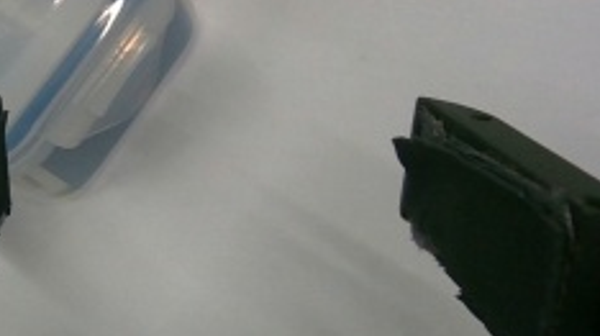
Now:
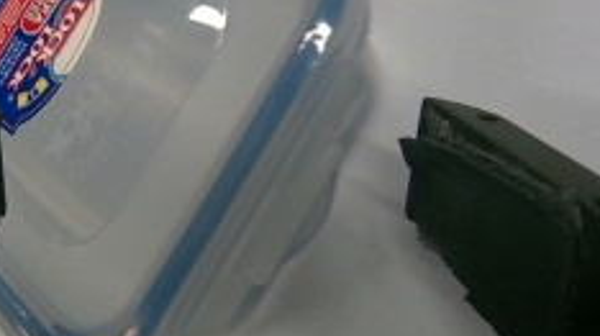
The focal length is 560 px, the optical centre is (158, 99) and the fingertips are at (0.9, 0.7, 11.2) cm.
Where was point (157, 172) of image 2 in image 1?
[38, 43]
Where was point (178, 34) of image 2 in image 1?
out of view
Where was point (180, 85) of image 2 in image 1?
out of view
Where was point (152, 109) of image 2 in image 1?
[39, 7]
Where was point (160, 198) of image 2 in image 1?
[38, 58]
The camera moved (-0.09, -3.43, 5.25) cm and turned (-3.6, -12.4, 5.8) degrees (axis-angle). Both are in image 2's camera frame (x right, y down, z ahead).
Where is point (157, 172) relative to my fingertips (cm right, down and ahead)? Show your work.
Match in image 1: (38, 43)
Lens distortion: small
Corrected for the turn = (38, 43) rotated by (3.6, 12.4, -5.8) degrees = (154, 15)
Disparity in y = 15 - 172 = -157 px
Pixels from centre = 15 - 99 = -84 px
Depth = (focal length * move down - pixels from centre * move ahead) / disparity = (560 * (-3.43) - (-84) * 5.25) / (-157) = (-1920.8 - (-441)) / (-157) = -1479.8 / (-157) = 9.4 cm
Right of the camera = (x - centre x) * depth / focal length = (157 - 158) * 9.4 / 560 = 0.0 cm
Down from the camera = (y - centre y) * depth / focal length = (172 - 99) * 9.4 / 560 = 1.2 cm
From the fingertips = (right, down, depth) - fingertips = (0.0, 1.2, 9.4) - (0.9, 0.7, 11.2) = (-0.9, 0.5, -1.8) cm
If I closed now, would that point be between the fingertips? yes
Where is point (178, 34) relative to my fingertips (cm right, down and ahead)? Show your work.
Match in image 1: out of view, so can't triangulate
Estimated depth ≈ 10.1 cm
Right of the camera = (x - centre x) * depth / focal length = (178 - 158) * 10.1 / 560 = 0.4 cm
Down from the camera = (y - centre y) * depth / focal length = (34 - 99) * 10.1 / 560 = -1.2 cm
From the fingertips = (right, down, depth) - fingertips = (0.4, -1.2, 10.1) - (0.9, 0.7, 11.2) = (-0.5, -1.9, -1.1) cm
If I closed now, would that point be between the fingertips? no
